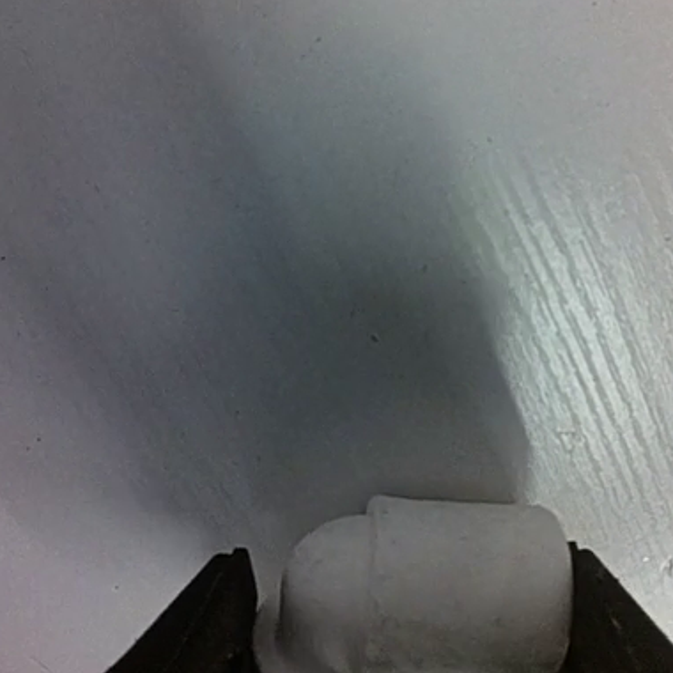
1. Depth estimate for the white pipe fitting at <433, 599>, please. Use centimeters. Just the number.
7.6
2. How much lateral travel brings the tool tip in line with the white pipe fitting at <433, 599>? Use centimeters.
right: 0.3
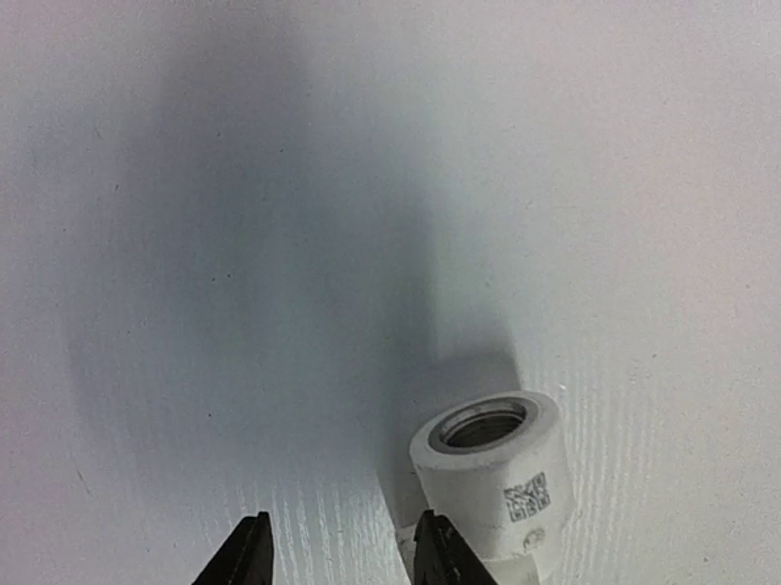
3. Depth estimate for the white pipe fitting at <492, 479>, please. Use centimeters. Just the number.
8.6
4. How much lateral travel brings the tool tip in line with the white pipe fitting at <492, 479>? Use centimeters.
right: 3.0
